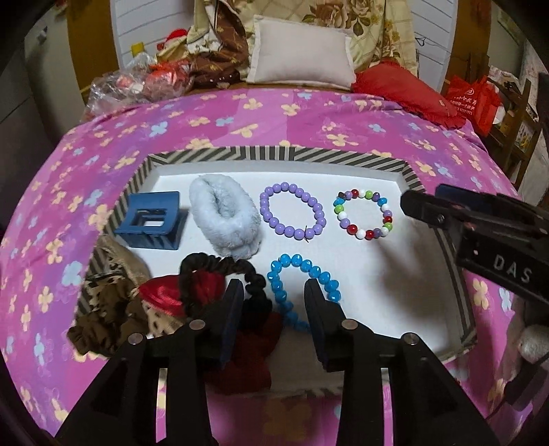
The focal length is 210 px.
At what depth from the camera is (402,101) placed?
464mm

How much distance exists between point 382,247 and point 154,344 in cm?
19.9

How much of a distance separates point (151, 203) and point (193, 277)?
96 millimetres

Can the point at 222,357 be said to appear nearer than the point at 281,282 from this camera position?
Yes

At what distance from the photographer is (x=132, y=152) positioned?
0.982ft

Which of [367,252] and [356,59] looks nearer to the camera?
[367,252]

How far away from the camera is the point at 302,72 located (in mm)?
584

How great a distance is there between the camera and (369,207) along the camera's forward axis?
0.716 ft

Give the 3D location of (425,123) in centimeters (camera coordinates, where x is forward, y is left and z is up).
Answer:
(42.2, -42.4, 30.1)

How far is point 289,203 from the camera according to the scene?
21.7 cm

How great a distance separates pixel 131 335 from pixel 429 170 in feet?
1.356

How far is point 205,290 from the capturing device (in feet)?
0.465

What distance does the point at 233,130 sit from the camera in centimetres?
32.3

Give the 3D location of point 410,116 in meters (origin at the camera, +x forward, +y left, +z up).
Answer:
(0.436, -0.378, 0.320)

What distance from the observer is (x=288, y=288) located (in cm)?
16.6

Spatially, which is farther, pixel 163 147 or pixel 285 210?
pixel 163 147

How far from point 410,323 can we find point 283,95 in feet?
1.616

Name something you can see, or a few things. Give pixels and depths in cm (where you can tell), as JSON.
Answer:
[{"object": "brown patterned quilt", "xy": [220, 48]}, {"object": "red frilled cushion", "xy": [405, 91], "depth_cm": 46.3}, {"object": "white pillow", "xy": [300, 51], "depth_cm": 55.9}, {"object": "striped-rim tray", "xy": [220, 153], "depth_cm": 22.6}, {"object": "pink flowered bedspread", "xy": [240, 117], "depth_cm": 35.4}]
